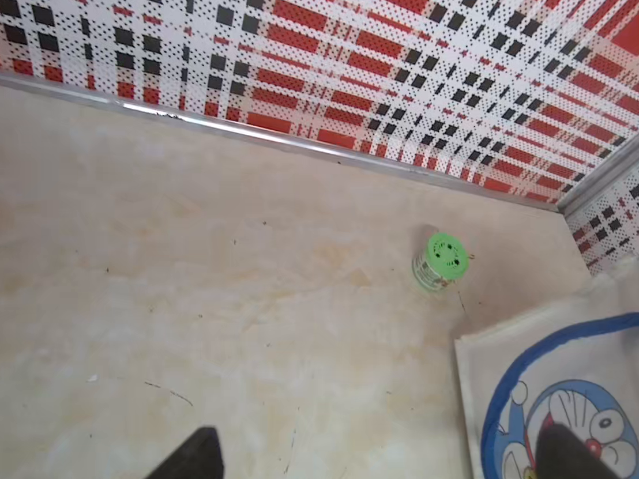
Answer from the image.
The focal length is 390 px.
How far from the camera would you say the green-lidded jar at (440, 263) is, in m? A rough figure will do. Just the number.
0.53
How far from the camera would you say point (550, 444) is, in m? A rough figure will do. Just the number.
0.08
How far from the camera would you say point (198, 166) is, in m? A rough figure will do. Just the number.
0.55
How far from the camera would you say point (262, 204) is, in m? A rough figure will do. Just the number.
0.55
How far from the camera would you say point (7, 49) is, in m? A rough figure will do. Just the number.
0.54
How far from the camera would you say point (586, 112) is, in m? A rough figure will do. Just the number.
0.63
